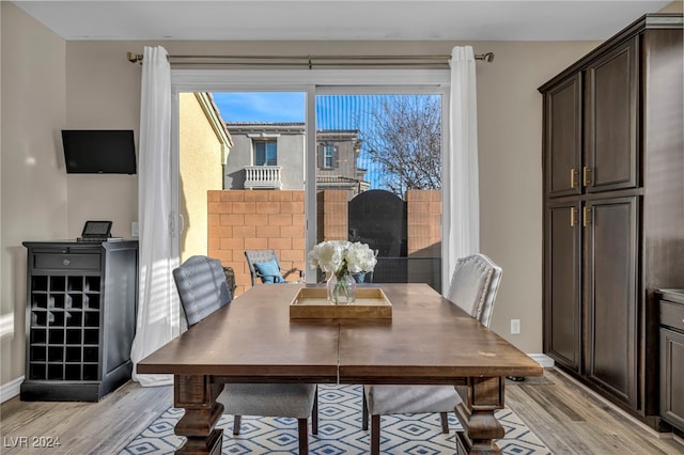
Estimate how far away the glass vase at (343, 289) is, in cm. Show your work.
Edges: (335, 274), (335, 304)
Actual size ~ 13.0 cm
Apparent size = 304 - 274 = 30 px
Focal length ~ 460 px
Distance = focal length * actual size / apparent size = 460 * 13.0 / 30 = 199.3 cm
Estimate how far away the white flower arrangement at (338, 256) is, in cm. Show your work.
Edges: (309, 258), (377, 256)
Actual size ~ 28.1 cm
Apparent size = sqrt((377 - 309)**2 + (258 - 256)**2) = 68 px
Distance = focal length * actual size / apparent size = 460 * 28.1 / 68 = 190.1 cm
